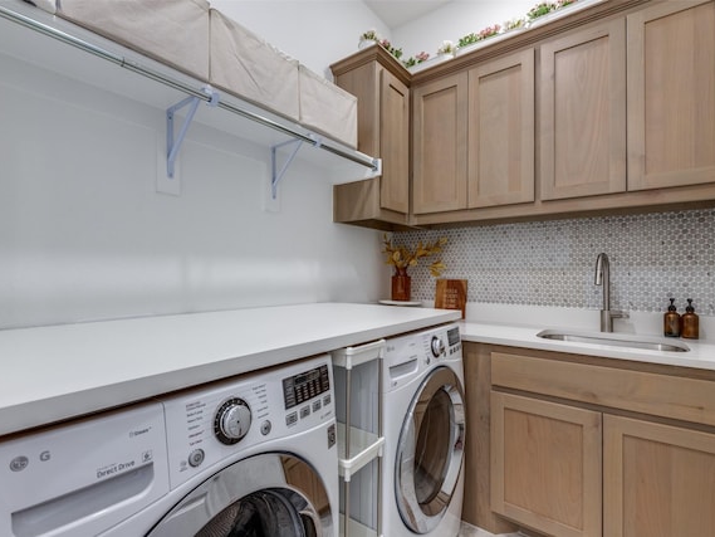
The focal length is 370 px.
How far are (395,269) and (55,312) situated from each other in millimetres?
1930

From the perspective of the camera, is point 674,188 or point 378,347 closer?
point 378,347

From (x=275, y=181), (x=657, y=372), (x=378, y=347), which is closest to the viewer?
(x=378, y=347)

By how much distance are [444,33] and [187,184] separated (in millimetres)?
2013

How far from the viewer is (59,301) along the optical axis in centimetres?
106

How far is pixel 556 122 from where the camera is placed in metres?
1.81

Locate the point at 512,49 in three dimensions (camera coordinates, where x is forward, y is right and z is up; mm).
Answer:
(1921, 780, 1107)

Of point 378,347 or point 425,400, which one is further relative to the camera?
point 425,400

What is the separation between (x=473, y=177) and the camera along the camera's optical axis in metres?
2.04

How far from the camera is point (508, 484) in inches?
64.1

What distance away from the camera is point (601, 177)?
170 centimetres

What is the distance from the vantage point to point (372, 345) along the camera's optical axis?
110cm

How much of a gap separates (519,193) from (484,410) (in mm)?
1061

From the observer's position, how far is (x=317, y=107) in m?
1.57

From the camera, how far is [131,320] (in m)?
1.20

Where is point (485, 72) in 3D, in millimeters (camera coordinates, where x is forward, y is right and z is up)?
(1995, 672, 1033)

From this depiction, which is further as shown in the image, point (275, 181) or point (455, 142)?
point (455, 142)

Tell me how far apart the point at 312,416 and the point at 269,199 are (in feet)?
3.70

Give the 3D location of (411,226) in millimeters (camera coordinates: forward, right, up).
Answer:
(2430, 345, 267)

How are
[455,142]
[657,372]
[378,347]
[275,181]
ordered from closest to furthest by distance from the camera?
[378,347] → [657,372] → [275,181] → [455,142]

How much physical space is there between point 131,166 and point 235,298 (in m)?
0.62

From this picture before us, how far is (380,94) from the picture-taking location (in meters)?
2.01

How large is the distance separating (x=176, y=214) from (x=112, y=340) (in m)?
0.63
